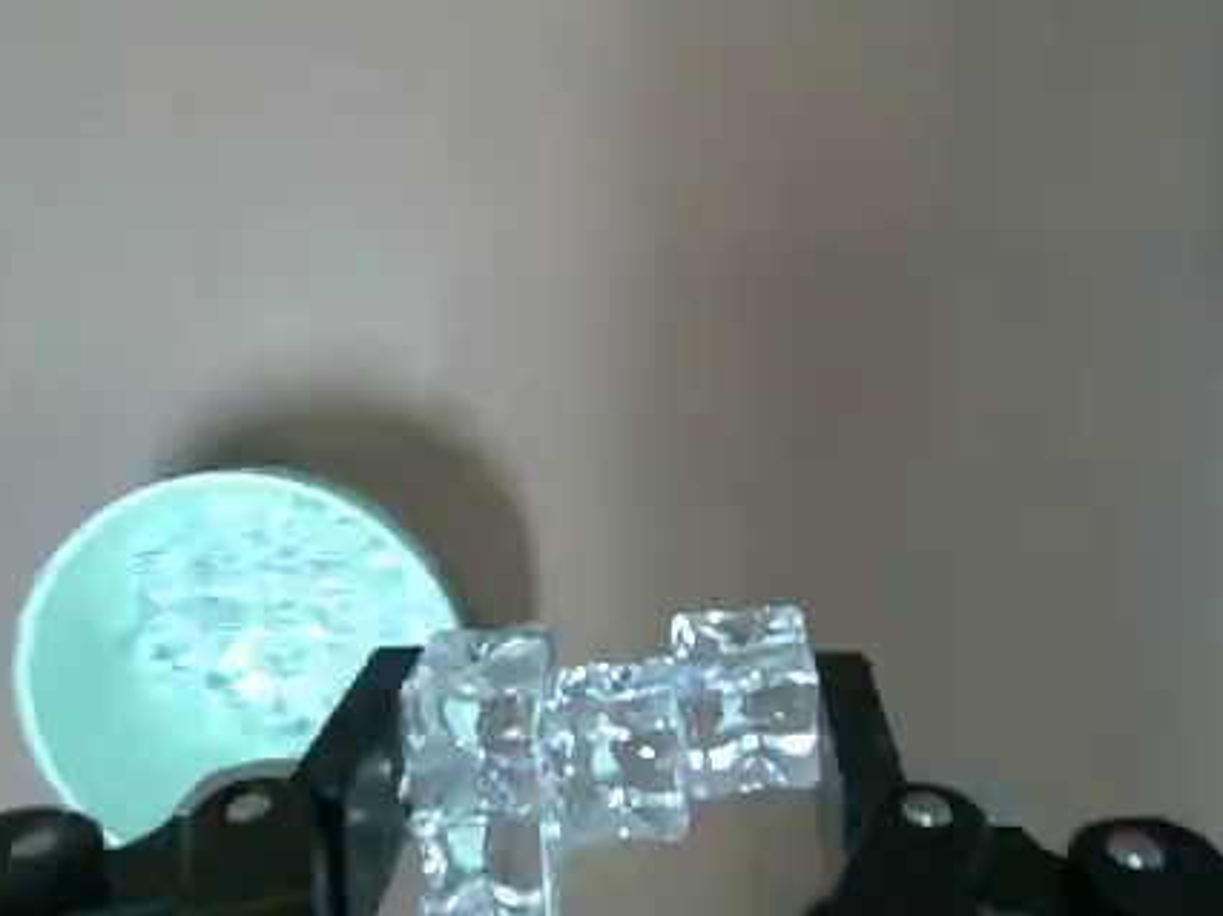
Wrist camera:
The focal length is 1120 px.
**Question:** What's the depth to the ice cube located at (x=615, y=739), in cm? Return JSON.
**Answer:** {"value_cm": 13.8}

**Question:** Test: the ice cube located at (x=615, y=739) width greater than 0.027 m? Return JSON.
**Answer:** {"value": false}

